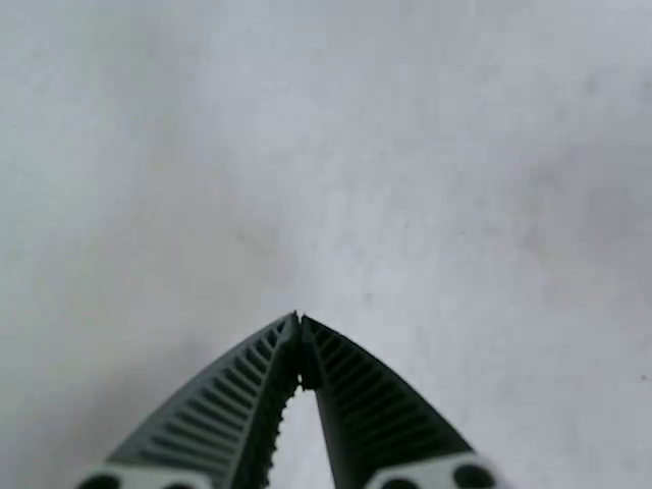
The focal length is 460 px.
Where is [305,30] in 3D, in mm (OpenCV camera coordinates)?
(-4, -75, 167)

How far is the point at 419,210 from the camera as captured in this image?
0.160 meters

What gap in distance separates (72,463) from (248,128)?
13.4cm

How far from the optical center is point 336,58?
0.543 ft

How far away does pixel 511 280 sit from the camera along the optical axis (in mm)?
156

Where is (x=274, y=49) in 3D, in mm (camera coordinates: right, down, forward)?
(-15, -68, 167)

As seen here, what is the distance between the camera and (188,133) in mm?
168

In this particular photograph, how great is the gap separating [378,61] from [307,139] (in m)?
0.037

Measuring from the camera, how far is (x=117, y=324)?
16.6 centimetres

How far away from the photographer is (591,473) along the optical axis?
0.497 feet

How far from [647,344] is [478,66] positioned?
10.8cm

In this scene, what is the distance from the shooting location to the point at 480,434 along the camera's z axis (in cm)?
15.4

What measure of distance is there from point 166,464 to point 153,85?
13.4 centimetres

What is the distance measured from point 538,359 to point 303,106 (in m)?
0.118

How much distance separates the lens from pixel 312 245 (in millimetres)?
162

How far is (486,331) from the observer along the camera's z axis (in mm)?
156

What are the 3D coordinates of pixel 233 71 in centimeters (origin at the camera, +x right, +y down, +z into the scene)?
(-2.9, -6.0, 16.8)

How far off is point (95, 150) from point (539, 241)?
16.0cm
